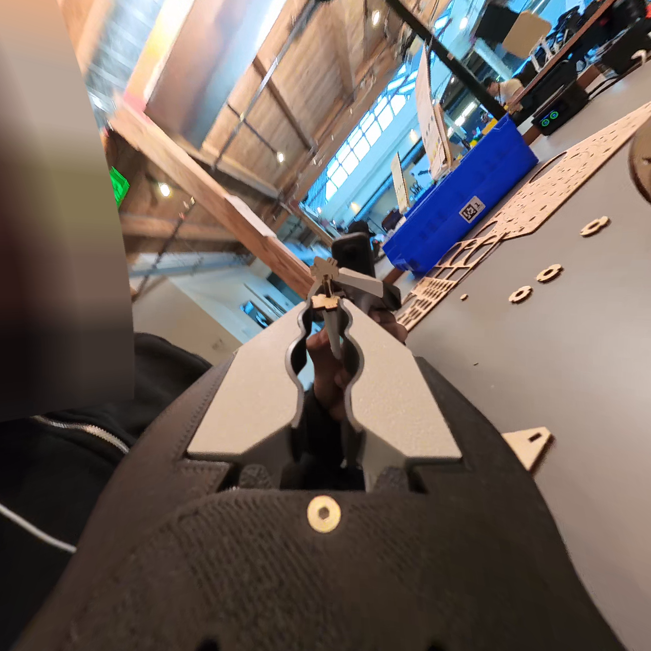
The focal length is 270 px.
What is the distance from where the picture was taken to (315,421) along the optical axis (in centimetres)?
29.8

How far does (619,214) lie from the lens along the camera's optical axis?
0.20 meters

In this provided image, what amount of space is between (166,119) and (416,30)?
186.8cm

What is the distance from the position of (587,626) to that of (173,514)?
0.231 feet

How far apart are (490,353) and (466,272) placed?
19.2 centimetres

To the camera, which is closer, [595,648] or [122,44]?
[595,648]

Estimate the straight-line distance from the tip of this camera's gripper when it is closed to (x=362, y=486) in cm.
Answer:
18.4

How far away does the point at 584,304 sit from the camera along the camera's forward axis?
0.545ft

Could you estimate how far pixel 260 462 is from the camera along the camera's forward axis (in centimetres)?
6.6

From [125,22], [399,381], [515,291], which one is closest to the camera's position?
[399,381]

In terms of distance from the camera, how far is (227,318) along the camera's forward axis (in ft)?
15.22

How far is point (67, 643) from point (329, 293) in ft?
0.47

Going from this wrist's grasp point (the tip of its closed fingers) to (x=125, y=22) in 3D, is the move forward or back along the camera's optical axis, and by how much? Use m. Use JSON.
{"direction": "forward", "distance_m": 1.359}

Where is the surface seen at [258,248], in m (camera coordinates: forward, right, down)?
(2.082, -0.508, -0.588)

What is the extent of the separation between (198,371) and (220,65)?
8.764 feet

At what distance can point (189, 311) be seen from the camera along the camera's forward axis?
4.36 m

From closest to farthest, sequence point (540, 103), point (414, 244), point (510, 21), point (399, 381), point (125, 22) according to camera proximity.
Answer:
point (399, 381) < point (414, 244) < point (540, 103) < point (125, 22) < point (510, 21)

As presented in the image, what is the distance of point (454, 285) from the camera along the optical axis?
14.45 inches

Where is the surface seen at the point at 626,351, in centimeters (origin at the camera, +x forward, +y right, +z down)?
(12.5, 13.8, 1.2)

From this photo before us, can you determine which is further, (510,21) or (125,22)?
(510,21)

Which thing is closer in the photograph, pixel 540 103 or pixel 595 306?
pixel 595 306

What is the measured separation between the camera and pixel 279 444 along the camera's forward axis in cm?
6.9

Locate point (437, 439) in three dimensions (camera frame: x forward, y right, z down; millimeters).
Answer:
(67, 28, 28)

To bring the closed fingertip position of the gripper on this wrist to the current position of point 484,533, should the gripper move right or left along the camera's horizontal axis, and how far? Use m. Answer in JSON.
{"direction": "right", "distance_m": 0.028}

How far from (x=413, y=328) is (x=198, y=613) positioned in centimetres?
37.7

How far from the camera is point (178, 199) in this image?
13.089 ft

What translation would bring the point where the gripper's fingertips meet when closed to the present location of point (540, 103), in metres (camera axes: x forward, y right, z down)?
(0.442, 0.468, -0.468)
